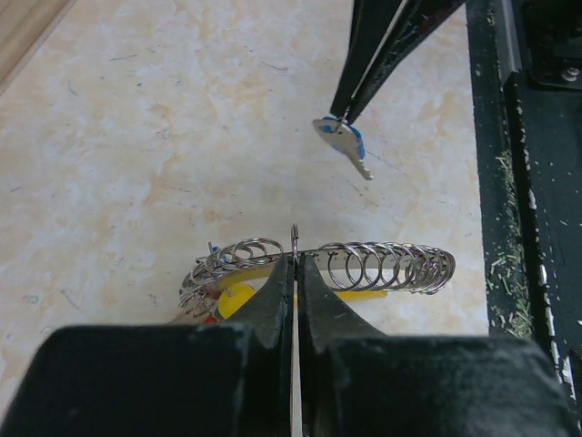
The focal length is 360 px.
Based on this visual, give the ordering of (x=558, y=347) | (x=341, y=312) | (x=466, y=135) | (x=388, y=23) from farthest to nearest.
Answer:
(x=466, y=135) → (x=558, y=347) → (x=388, y=23) → (x=341, y=312)

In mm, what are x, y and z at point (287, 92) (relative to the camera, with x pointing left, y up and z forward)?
(7, 115, 322)

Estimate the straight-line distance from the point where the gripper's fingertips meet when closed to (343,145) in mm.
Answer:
64

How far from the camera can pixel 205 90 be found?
319 mm

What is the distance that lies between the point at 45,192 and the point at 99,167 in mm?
42

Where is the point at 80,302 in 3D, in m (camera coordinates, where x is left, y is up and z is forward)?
(0.144, -0.056, 0.235)

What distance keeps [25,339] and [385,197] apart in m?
0.27

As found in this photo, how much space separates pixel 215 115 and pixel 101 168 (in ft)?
0.33

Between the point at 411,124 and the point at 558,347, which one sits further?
the point at 411,124

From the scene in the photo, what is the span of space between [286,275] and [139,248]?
173 millimetres

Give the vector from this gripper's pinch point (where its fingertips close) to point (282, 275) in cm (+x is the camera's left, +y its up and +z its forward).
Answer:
(0.5, 0.0, -3.0)

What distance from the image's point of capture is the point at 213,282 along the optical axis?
162 millimetres

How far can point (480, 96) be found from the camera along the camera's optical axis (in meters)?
0.35

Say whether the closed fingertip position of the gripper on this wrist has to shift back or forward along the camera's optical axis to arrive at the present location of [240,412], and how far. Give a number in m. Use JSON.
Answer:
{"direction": "back", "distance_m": 0.116}

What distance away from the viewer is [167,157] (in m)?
0.29

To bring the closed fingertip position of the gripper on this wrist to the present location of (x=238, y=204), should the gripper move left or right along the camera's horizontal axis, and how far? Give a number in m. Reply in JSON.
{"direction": "left", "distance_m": 0.045}

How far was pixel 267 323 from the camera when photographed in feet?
0.26

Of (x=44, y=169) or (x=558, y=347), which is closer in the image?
(x=558, y=347)

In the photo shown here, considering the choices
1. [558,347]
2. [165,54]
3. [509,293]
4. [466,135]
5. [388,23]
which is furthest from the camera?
[165,54]

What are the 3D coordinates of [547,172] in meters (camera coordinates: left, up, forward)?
(-0.212, 0.039, 0.296)

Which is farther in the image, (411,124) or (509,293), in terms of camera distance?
(411,124)

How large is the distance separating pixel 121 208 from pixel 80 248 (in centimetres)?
4.0

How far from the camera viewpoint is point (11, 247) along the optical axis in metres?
0.25

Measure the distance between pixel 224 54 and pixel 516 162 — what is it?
0.943ft

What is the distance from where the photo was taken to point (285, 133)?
303 millimetres

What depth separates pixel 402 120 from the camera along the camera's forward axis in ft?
1.03

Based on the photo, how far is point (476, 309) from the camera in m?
0.25
